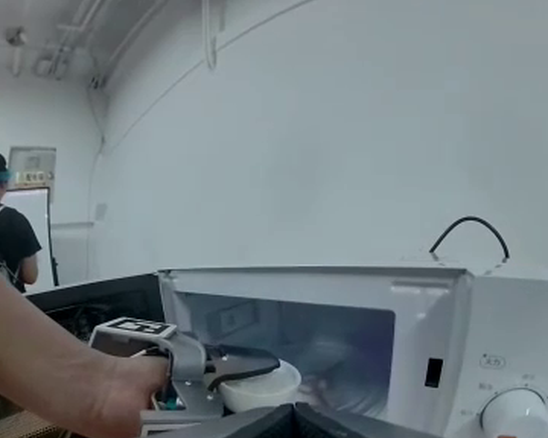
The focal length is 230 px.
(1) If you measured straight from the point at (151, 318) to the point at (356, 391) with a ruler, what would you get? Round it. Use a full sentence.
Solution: The point at (356, 391) lies at a distance from the point at (151, 318) of about 29 cm.
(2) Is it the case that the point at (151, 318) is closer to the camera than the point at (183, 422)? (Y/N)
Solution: N
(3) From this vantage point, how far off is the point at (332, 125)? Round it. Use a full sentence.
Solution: From the lens, the point at (332, 125) is about 76 cm away.
